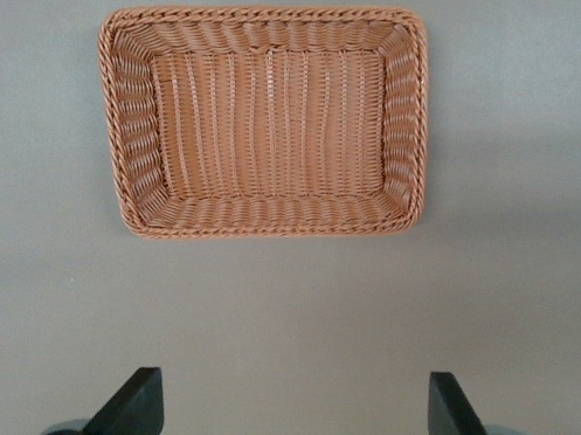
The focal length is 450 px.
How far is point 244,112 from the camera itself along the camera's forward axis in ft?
1.80

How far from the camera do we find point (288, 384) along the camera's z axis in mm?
638

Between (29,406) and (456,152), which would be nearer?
(456,152)

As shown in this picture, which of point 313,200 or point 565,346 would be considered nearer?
point 313,200

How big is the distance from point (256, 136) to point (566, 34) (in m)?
0.40

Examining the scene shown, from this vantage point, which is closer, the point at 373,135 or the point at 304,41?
the point at 304,41

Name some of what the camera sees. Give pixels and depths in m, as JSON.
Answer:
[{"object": "wicker basket", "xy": [264, 12], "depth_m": 0.470}]

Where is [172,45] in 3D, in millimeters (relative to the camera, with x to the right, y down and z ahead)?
(-131, -193, 519)

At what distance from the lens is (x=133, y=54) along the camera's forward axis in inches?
20.25

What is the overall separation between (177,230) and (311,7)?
0.28m

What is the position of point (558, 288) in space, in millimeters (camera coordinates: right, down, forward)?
(370, 98, 596)

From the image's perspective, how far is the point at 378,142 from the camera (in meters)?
0.55

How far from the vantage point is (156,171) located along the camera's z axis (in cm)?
55.8

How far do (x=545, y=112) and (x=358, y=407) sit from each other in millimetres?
473

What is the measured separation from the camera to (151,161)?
1.805 ft

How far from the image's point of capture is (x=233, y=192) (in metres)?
0.57

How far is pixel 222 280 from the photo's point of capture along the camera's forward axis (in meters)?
0.60

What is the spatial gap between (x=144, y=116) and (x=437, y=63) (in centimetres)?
35.2
